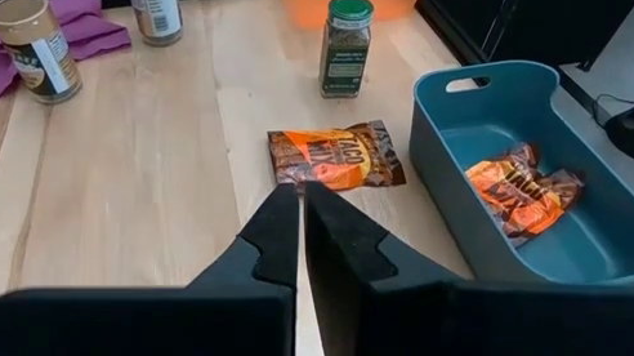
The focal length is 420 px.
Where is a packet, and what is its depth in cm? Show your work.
Position in the image: (345, 158)
Edges: (273, 165), (394, 151)
Apparent size = sqrt((394 - 273)^2 + (165 - 151)^2) = 122 px
True size ≈ 12.2 cm
Depth = focal length * true size / apparent size = 420 * 12.2 / 122 = 42.0 cm
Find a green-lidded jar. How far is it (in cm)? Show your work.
Position in the image: (345, 49)
Edges: (323, 44), (367, 49)
Apparent size = sqrt((367 - 323)^2 + (49 - 44)^2) = 44 px
True size ≈ 4.4 cm
Depth = focal length * true size / apparent size = 420 * 4.4 / 44 = 42.0 cm
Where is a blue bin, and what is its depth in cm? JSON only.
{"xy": [603, 247], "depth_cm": 33.8}
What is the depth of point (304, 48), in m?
0.541
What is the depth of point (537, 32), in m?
1.600
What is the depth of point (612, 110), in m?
1.608
